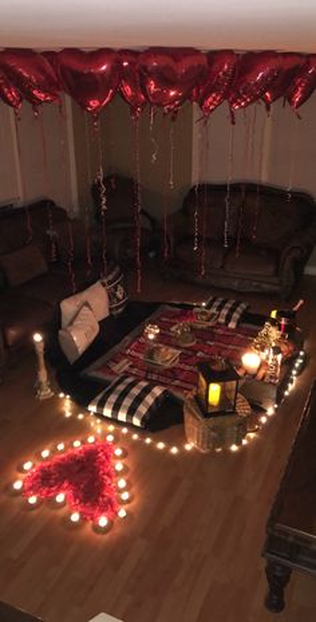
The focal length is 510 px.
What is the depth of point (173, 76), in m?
2.02
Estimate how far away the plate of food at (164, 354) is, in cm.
407.0
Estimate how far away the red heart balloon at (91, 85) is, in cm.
203.9
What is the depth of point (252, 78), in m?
2.36
